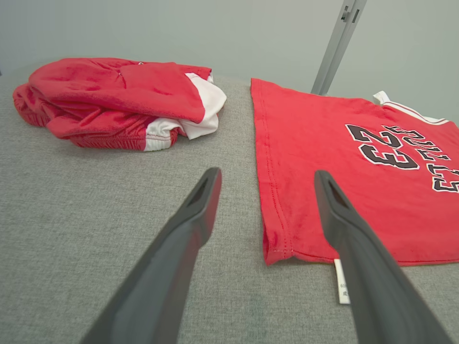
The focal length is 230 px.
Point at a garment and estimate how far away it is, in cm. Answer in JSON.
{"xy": [110, 103], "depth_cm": 18.9}
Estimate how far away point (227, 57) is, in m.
0.662
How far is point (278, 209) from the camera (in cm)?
19.6
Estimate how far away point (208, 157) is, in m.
0.231
